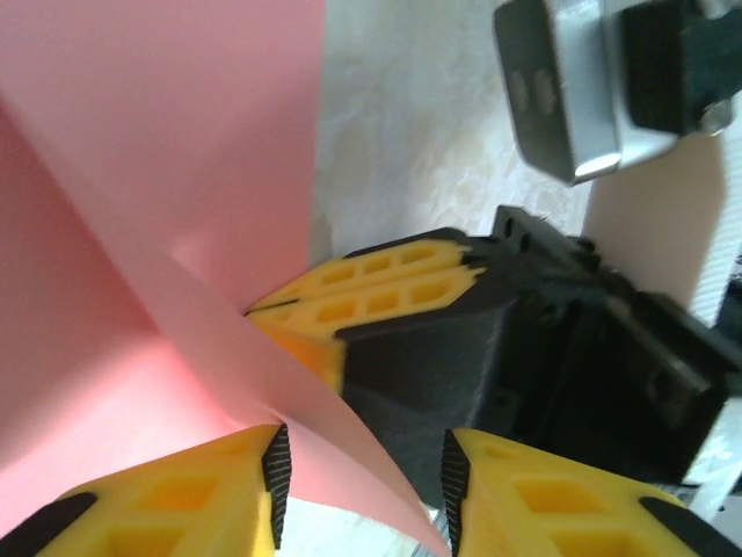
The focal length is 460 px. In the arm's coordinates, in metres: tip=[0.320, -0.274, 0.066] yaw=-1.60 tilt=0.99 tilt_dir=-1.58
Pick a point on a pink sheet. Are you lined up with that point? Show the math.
Pink sheet: at (166, 115)
Where the gripper would land if lowered vertically: (220, 374)
Gap right in the picture ≈ 0.001 m
Gap up in the picture ≈ 0.062 m
Picture right, in the arm's axes = (cos(yaw), sin(yaw)) = (cos(-1.60), sin(-1.60)) = (-0.029, -1.000)
Picture up, in the arm's axes = (-sin(yaw), cos(yaw)) = (1.000, -0.029)
Move = gap right × picture right + gap up × picture up = 0.001 × (-0.029, -1.000) + 0.062 × (1.000, -0.029) = (0.062, -0.003) m
Target = tip + move = (0.320, -0.274) + (0.062, -0.003) = (0.382, -0.277) m
Length of the move = √(0.062² + (-0.003)²) = 0.062 m
Lined up (within 0.02 m)? 0.062 ≥ 0.02, so no
